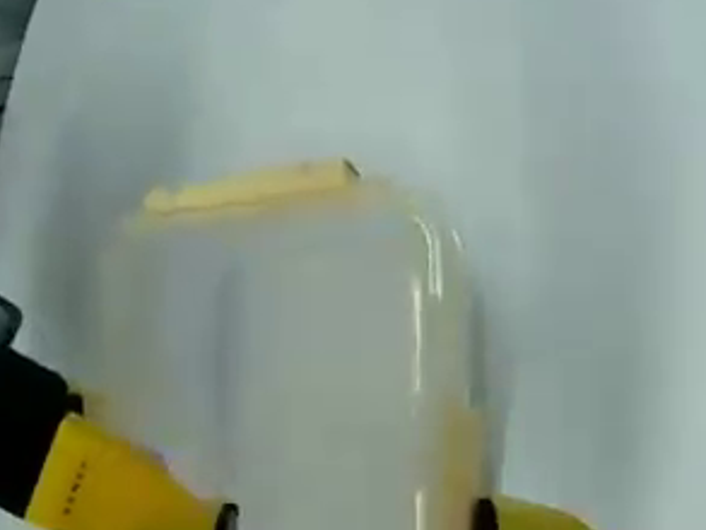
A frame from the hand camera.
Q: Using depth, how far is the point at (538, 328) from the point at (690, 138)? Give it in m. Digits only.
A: 0.097
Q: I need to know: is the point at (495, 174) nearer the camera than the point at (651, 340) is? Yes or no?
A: no
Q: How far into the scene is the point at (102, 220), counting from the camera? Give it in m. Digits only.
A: 0.243
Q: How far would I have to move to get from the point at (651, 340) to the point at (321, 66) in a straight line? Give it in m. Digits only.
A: 0.175
